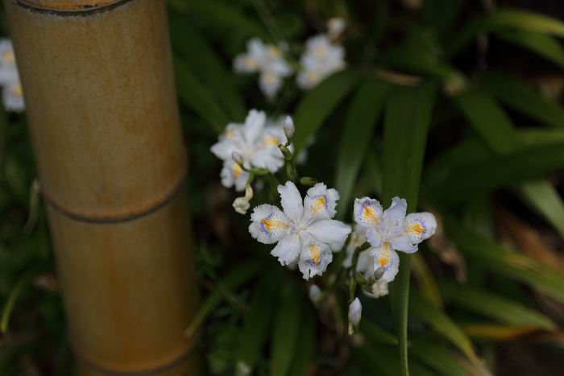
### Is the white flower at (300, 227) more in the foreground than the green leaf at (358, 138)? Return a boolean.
true

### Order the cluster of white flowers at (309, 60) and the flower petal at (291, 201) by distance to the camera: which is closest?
flower petal

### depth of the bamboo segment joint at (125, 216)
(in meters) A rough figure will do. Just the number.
0.45

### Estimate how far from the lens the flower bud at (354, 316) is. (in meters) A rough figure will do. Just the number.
0.42

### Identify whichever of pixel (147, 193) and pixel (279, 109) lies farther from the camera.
pixel (279, 109)

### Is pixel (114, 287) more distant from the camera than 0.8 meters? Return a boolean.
false

